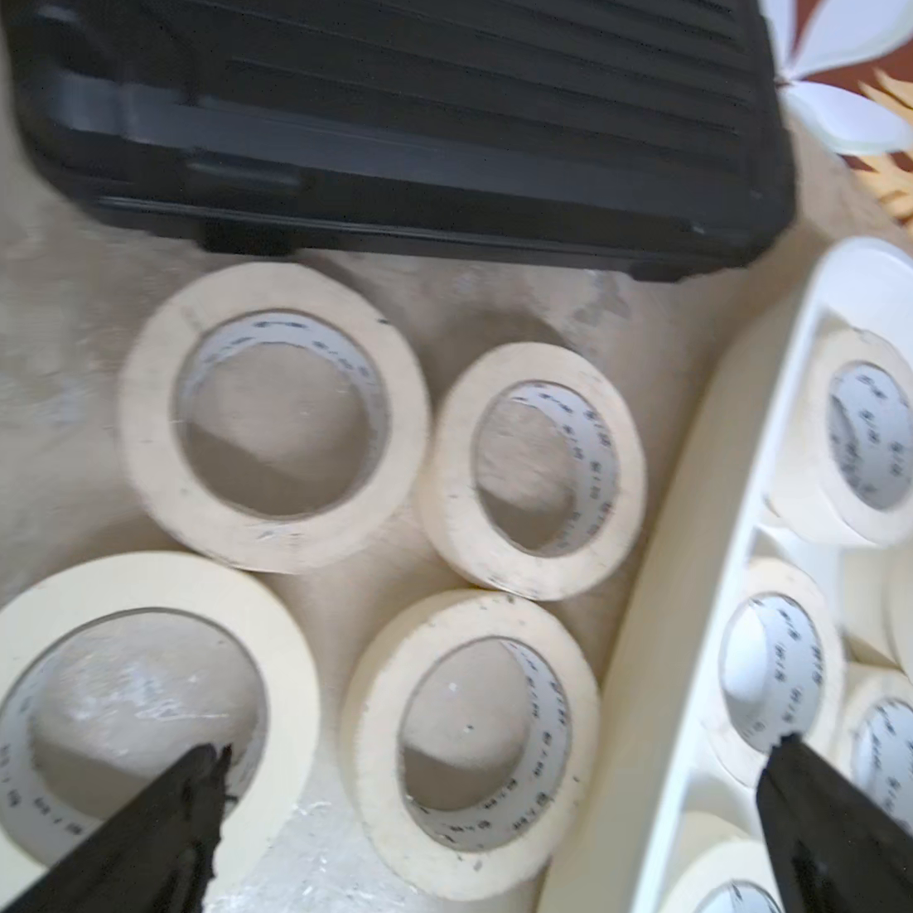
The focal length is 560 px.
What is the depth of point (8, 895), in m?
0.169
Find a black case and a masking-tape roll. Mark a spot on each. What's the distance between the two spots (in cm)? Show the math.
Black case: pixel (496, 116), depth: about 23.5 cm
Masking-tape roll: pixel (469, 852), depth: about 22.8 cm
Offset in the image plane: about 28.6 cm
Depth offset = 23.5 - 22.8 = 0.7 cm
Total distance = sqrt(offset in the image plane^2 + depth offset^2) = sqrt(28.6^2 + 0.7^2) = 28.6 cm
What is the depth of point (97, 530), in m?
0.219
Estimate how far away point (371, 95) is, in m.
0.211
